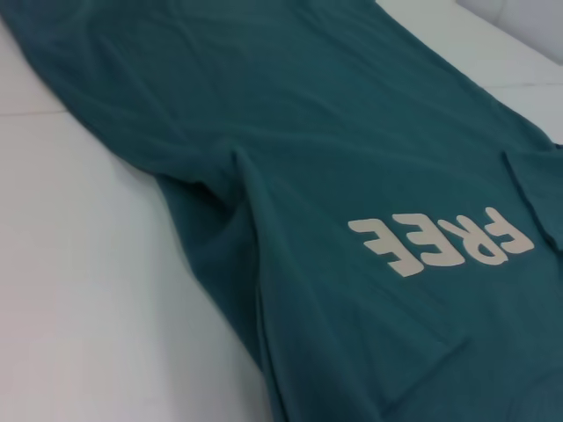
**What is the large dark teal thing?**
A piece of clothing

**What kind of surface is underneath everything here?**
It is a plain, white, flat surface.

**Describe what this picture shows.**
A dark teal garment with the word "FREE" printed on it in pale letters lies spread out and slightly folded on a white surface.

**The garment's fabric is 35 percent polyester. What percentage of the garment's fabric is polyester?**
The fabric is 35 percent polyester.

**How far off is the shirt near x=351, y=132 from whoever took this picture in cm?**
46.6

